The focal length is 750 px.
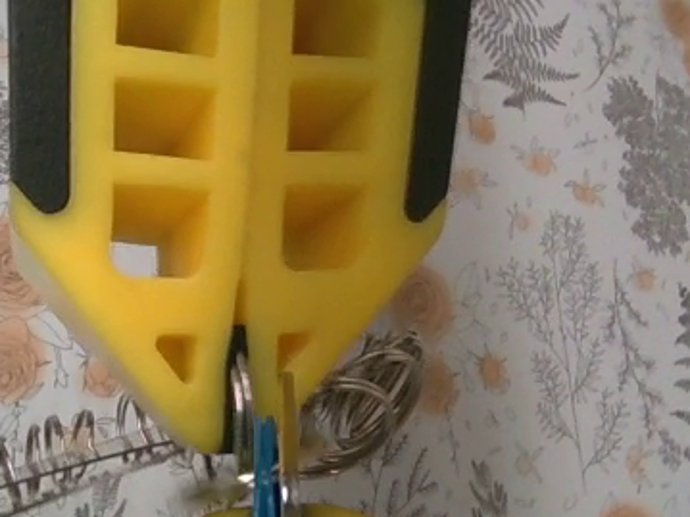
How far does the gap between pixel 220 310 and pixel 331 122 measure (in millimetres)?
26

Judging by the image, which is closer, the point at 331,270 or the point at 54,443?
the point at 331,270

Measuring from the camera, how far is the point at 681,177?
1.675 ft

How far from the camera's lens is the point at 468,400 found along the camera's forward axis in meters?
0.384

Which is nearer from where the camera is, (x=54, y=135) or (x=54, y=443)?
(x=54, y=135)

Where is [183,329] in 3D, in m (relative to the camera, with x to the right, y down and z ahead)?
(-0.018, 0.008, 0.083)

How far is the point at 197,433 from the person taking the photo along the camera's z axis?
0.086m

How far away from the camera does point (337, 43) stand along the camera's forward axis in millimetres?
90

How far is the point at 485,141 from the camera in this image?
437 mm

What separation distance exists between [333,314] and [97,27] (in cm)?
4.2

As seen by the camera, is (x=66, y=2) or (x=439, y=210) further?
(x=439, y=210)

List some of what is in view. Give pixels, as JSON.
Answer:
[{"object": "coiled wire strand", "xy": [33, 464]}, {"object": "keyring", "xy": [383, 375]}]

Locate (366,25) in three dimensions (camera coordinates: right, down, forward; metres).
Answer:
(0.002, -0.027, 0.087)

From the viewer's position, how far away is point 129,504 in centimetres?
29.3

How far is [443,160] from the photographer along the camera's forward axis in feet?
0.301

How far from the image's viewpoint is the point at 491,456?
382 mm

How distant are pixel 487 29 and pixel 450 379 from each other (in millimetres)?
216

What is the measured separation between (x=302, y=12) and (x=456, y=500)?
0.319 metres
